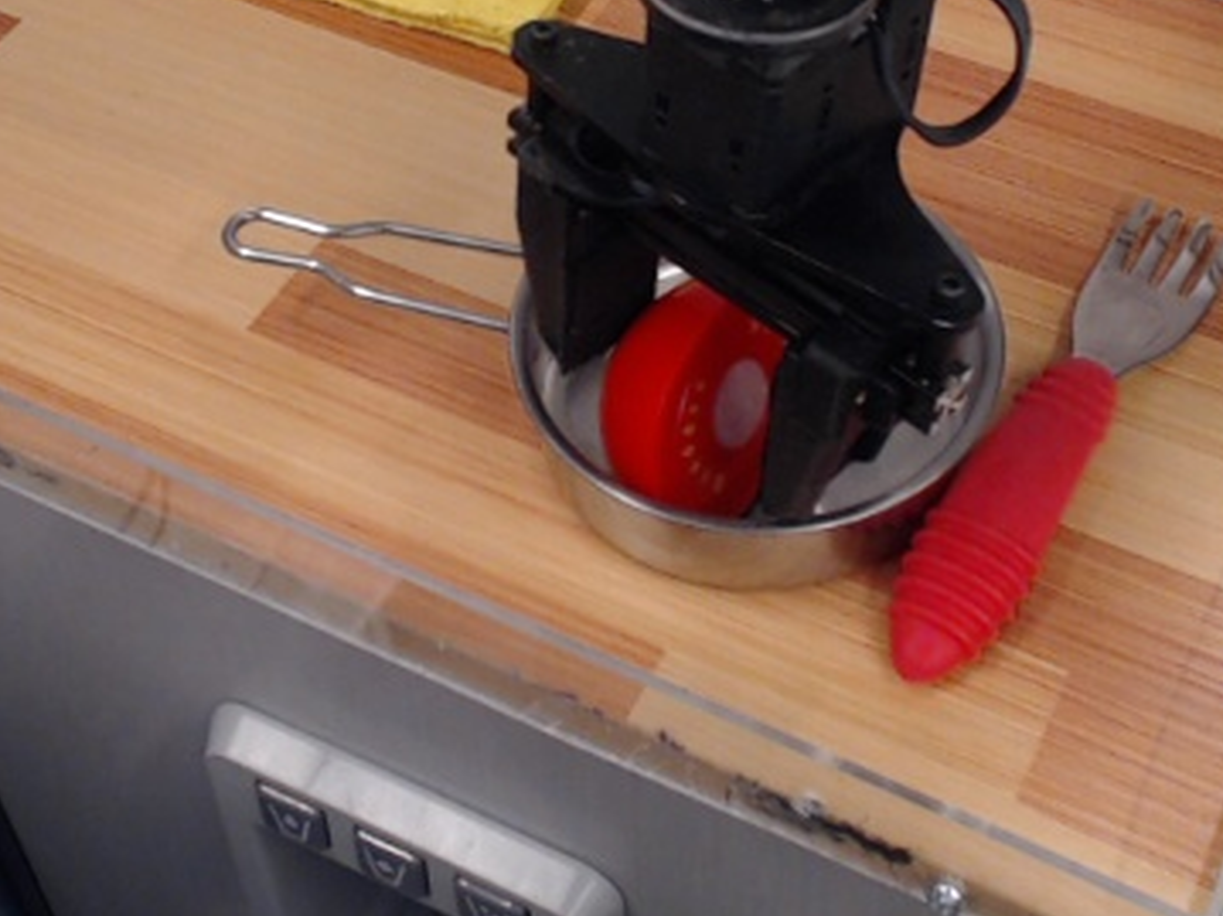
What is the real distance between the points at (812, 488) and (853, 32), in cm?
8.5
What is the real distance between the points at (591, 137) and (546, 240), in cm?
2.2
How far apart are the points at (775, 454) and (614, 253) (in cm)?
5.4
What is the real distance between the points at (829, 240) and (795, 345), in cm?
2.0
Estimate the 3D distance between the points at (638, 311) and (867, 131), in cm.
7.9
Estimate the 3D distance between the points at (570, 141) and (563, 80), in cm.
1.4
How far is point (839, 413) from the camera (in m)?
0.351
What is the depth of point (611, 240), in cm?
39.8
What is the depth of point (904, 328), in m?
0.352
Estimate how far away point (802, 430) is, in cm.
35.9
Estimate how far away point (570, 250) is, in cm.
38.5
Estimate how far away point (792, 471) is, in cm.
36.8
